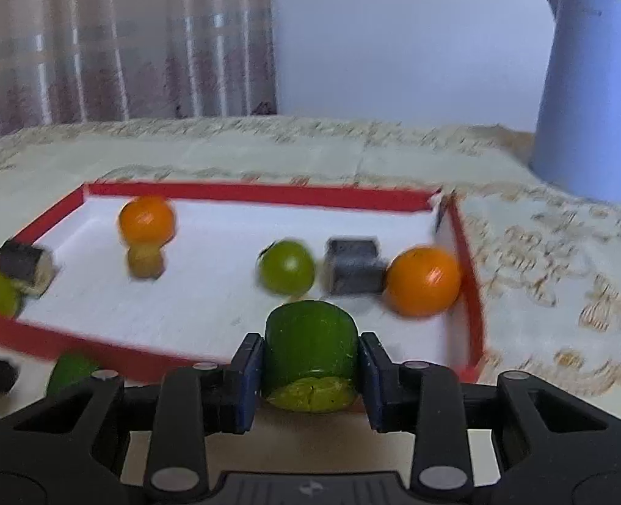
Pixel 528,154 farther than pixel 132,354 by, in m?
About 0.340 metres.
Need depth of pixel 57,3 from the camera. I need it in m.
About 0.827 metres.
How far does pixel 432,52 lie from the point of view of this shot, in m?
About 1.073 metres.
Calculate the distance from pixel 57,3 to pixel 132,354. I need it in m.
About 1.012 metres.
Distance of pixel 177,283 from the lens, in m?
About 0.305 metres.
